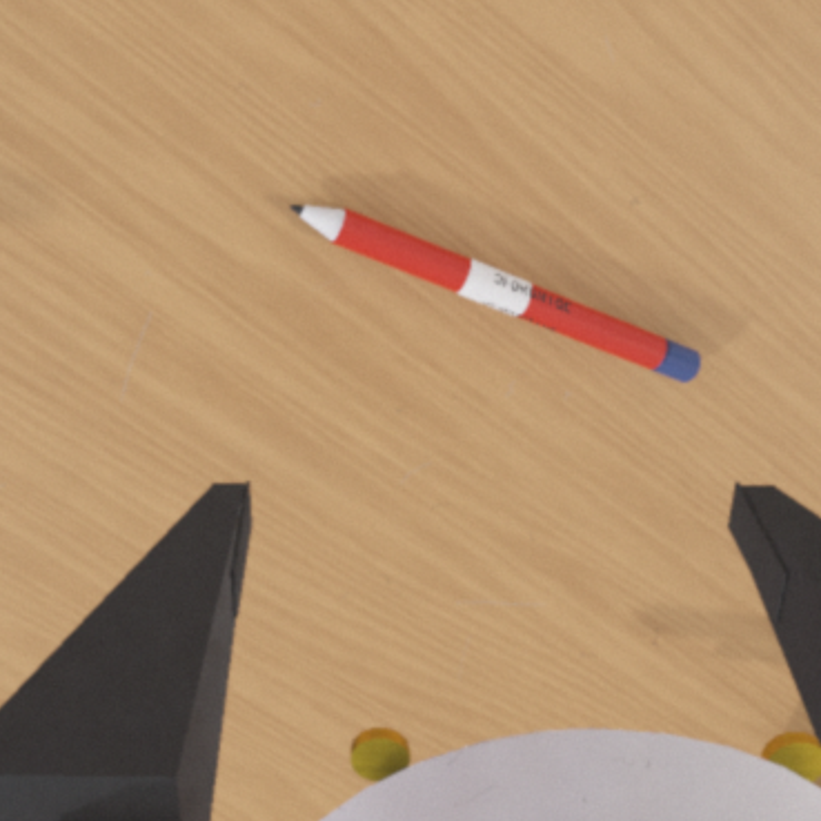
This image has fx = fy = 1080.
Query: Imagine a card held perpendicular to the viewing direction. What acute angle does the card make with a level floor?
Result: 26 degrees.
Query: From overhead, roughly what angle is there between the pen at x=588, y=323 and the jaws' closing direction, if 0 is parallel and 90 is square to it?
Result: 24 degrees.
